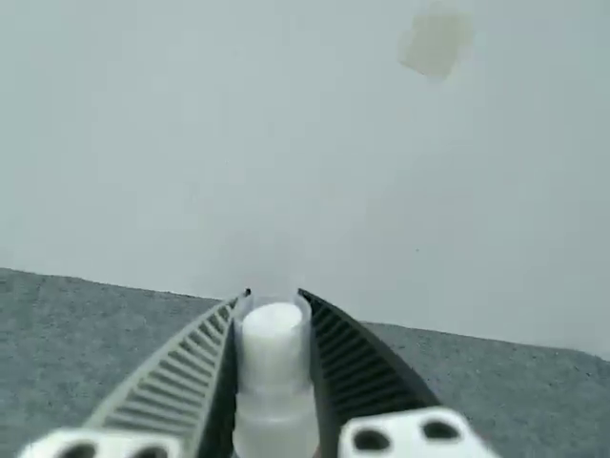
Which has more distance from the camera: the spot at x=382, y=170 or the spot at x=196, y=355? Tell me briefly. -> The spot at x=382, y=170 lies farther out.
Determine whether the spot at x=172, y=42 is positioned farther from the camera than the spot at x=157, y=212. -> No
Is the spot at x=143, y=60 at a shallower depth than the spot at x=225, y=204? -> Yes
Give the depth of the spot at x=235, y=173 relative to the camera. Tell me briefly. -> It's roughly 0.451 metres from the lens.
Report the point-to-point distance between the spot at x=196, y=355 and the spot at x=172, y=42. Tell me briefly. -> Close to 0.357 metres.
What's the distance between the spot at x=143, y=60 and the spot at x=157, y=212? Tell me briefly. -> About 0.158 metres apart.
